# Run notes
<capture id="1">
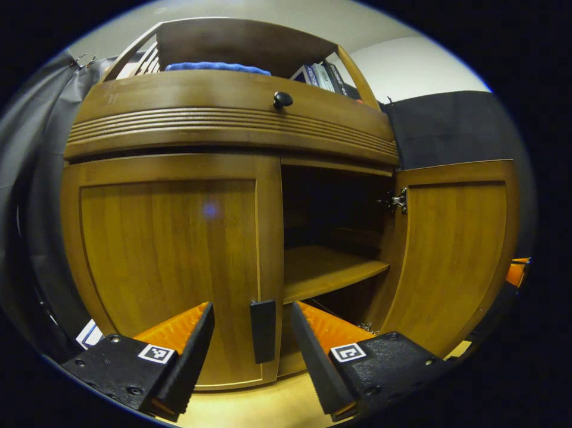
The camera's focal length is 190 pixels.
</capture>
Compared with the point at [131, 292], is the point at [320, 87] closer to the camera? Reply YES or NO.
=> NO.
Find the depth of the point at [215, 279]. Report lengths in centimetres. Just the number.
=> 19.2
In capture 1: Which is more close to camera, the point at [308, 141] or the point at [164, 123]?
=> point at [164, 123]
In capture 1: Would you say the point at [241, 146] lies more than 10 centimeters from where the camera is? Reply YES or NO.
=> YES.
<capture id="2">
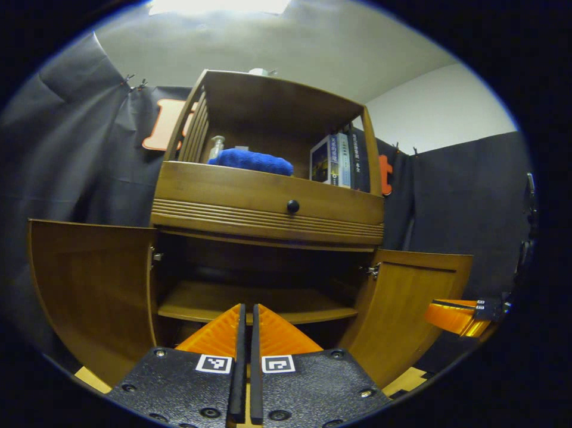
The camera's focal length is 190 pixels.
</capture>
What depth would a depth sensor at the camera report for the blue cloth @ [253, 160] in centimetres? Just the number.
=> 39.5
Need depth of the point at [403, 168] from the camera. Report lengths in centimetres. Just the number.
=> 114.2
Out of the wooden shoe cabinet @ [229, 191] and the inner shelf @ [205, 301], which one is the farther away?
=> inner shelf
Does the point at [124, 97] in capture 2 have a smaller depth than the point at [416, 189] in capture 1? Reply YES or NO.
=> NO.
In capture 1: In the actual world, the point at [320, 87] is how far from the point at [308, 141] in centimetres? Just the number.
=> 35.6
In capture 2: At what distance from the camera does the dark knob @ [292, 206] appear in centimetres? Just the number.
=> 36.5
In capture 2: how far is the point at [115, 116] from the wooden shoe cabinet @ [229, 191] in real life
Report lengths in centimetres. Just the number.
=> 72.5
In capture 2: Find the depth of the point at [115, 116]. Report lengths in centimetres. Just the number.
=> 44.5
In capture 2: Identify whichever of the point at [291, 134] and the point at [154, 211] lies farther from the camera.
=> point at [291, 134]
